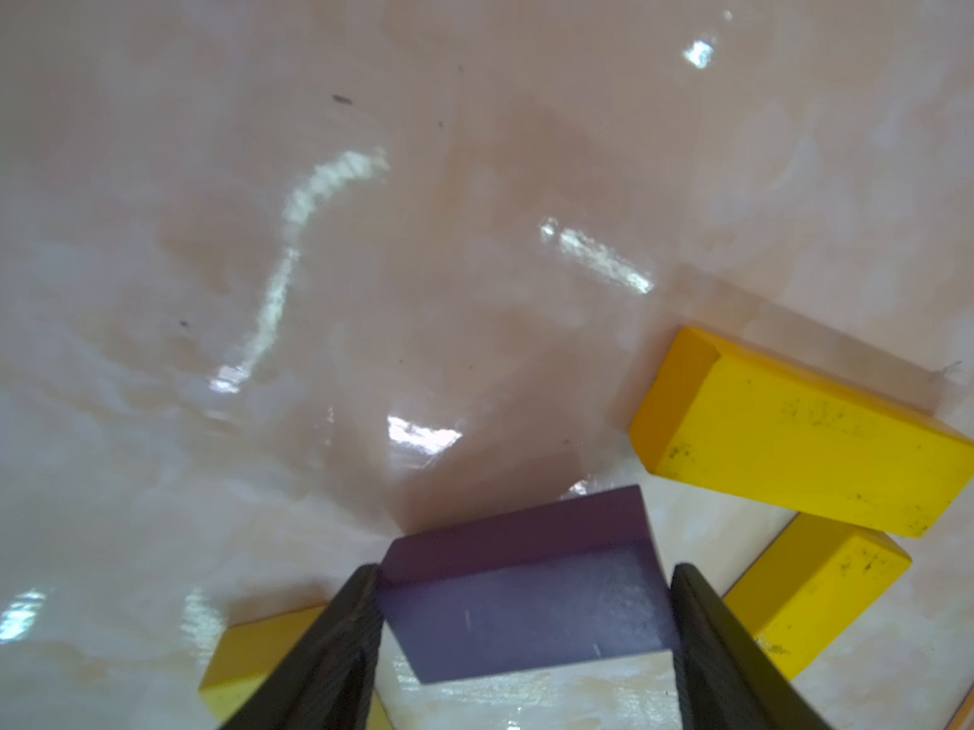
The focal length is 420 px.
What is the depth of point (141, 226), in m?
0.070
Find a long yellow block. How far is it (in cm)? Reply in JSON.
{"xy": [748, 427], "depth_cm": 9.0}
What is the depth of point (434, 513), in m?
0.104
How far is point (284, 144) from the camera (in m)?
0.069
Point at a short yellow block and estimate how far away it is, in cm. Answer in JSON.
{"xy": [254, 644], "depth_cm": 10.3}
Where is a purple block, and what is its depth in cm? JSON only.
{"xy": [539, 587], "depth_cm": 8.3}
